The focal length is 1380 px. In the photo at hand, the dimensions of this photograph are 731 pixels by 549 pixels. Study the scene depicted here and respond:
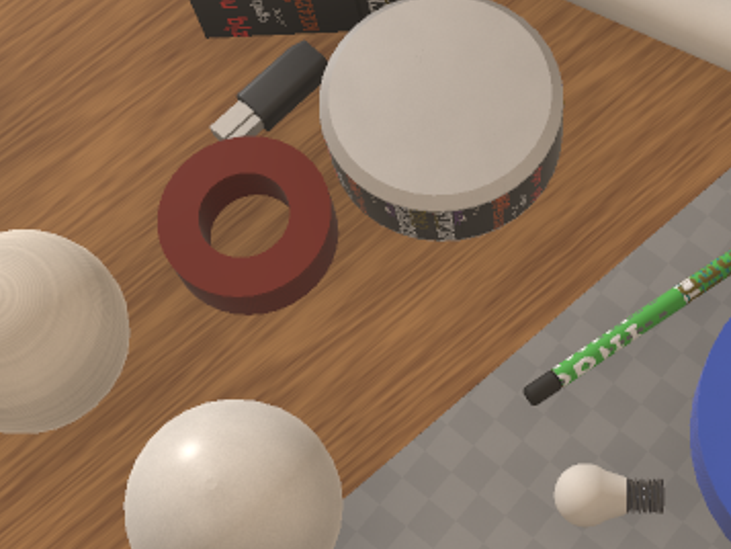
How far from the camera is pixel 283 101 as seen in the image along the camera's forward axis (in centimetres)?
50.9

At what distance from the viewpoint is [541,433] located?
46.5 cm

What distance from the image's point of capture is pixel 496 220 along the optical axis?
0.481m

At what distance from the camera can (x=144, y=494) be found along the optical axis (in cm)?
41.3

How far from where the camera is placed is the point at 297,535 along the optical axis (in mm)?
409

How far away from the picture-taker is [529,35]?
48.0 centimetres

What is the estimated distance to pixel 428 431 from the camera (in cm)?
47.0

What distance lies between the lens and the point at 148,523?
410mm
